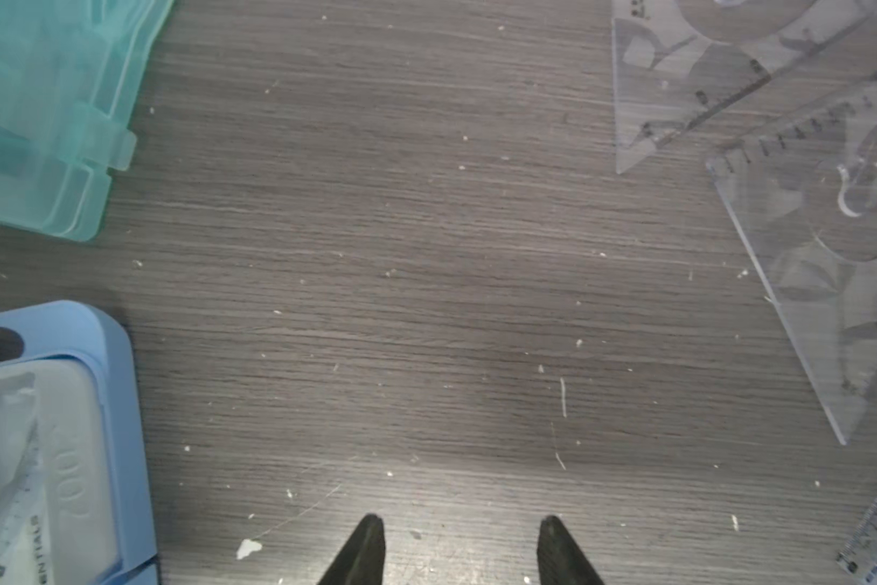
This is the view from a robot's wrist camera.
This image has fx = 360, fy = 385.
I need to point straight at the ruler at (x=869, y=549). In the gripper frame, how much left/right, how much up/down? Right 17.5 centimeters and down 6.6 centimeters.
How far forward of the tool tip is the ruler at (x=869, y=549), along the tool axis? 4.1 centimeters.
